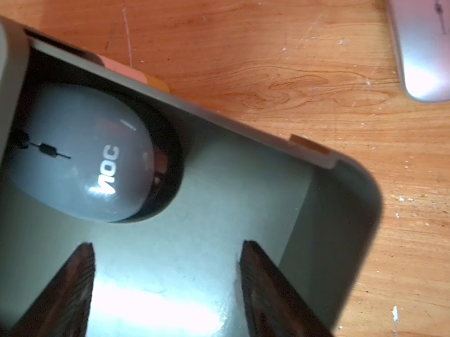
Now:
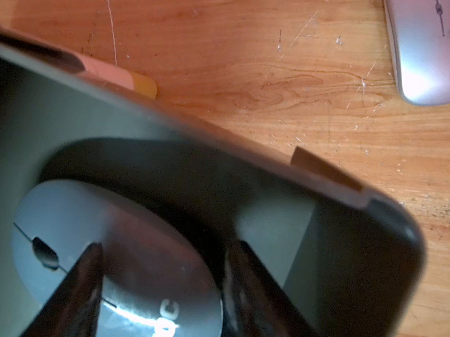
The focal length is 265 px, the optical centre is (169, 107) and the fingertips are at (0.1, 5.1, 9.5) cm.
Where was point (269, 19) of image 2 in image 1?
[274, 23]
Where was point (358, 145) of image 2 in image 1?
[365, 142]
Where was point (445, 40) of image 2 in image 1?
[446, 38]
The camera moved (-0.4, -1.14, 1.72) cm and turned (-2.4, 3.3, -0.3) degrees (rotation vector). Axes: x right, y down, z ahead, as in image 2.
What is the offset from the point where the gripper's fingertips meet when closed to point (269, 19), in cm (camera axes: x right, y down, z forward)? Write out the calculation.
In image 1: (274, 23)
Lens distortion: small
Without the rotation = (274, 23) rotated by (2.4, -3.3, 0.3) degrees = (259, 13)
Parallax in x = 259 - 269 = -10 px
Pixels from centre = 259 - 169 = 90 px
Depth = (focal length * move right - pixels from centre * move ahead) / parallax = (265 * (-0.4) - 90 * 1.72) / (-10) = (-106 - 154.8) / (-10) = -260.8 / (-10) = 26.1 cm
Right of the camera: about 9.8 cm
Down from the camera: about -8.1 cm
Offset = (right, down, depth) - fingertips = (9.8, -8.1, 26.1) - (0.1, 5.1, 9.5) = (9.7, -13.2, 16.6) cm
Between the fingers? no
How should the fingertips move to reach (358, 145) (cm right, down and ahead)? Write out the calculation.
In image 1: (365, 142)
Lens distortion: small, but non-square pixels can throw off triangulation
Depth: about 24.2 cm
Right of the camera: about 17.3 cm
Down from the camera: about 3.2 cm
Offset = (right, down, depth) - fingertips = (17.3, 3.2, 24.2) - (0.1, 5.1, 9.5) = (17.2, -1.9, 14.7) cm
Between the fingers? no
